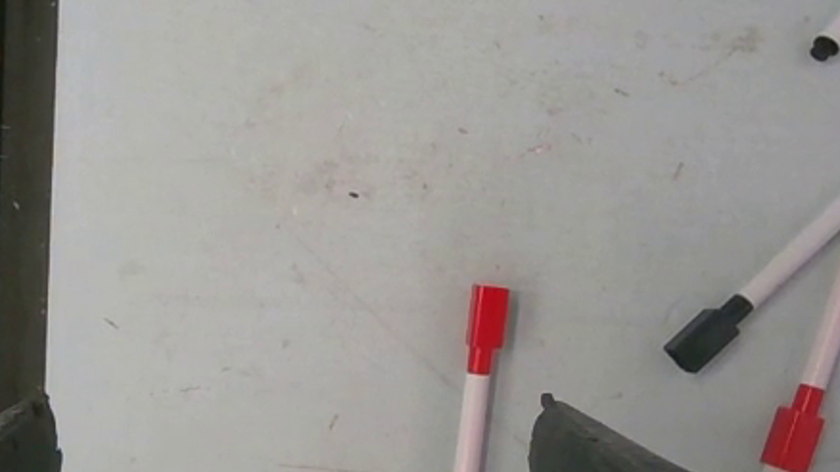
With the camera looking straight north, which compass direction, west or east, leads from the red-capped marker at (488, 302) toward the black-capped white marker at (708, 332)?

east

Which of the black-capped white marker at (708, 332) or the red-capped marker at (488, 302) does not have the other one to its right, from the camera's view?

the black-capped white marker

